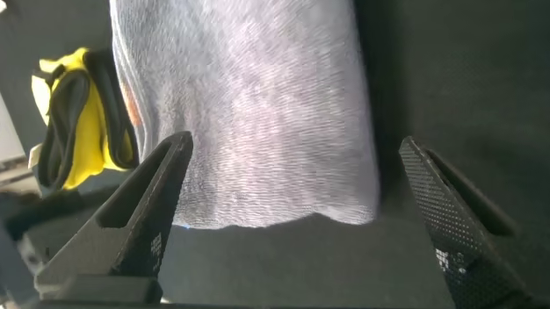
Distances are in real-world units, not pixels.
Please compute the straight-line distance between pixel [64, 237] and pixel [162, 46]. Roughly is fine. 14 cm
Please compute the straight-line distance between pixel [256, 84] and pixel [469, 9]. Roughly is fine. 11 cm
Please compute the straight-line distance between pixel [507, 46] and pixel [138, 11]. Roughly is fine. 22 cm
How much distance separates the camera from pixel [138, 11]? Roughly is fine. 20 cm
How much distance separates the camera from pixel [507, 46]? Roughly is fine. 13 cm
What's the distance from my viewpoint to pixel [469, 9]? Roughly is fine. 13 cm
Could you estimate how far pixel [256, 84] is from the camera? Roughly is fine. 17 cm
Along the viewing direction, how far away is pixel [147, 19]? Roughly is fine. 20 cm
